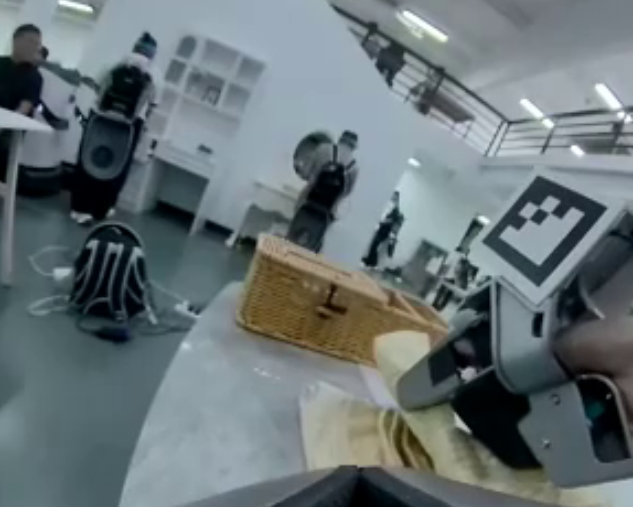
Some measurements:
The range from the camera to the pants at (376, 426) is 0.27 m.
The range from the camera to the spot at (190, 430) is 0.22 m.
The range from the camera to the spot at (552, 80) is 5.98 m.
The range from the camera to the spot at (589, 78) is 5.13 m.
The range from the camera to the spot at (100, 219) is 2.62 m.
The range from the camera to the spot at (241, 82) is 3.44 m.
